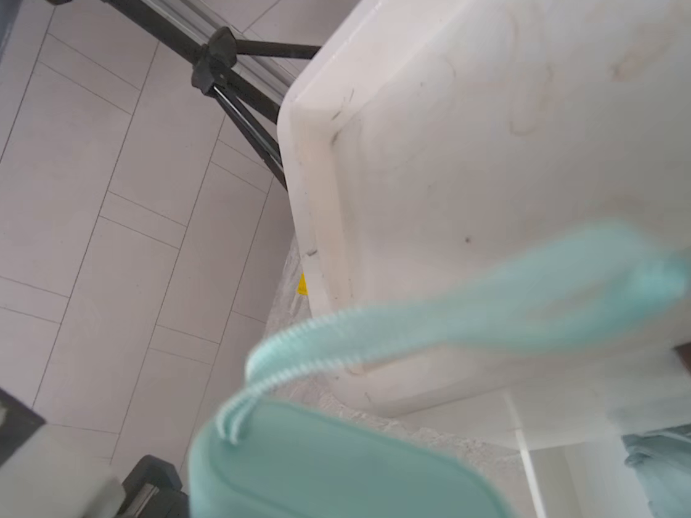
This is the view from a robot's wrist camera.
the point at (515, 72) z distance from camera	205mm
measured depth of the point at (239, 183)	703mm
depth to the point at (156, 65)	613mm
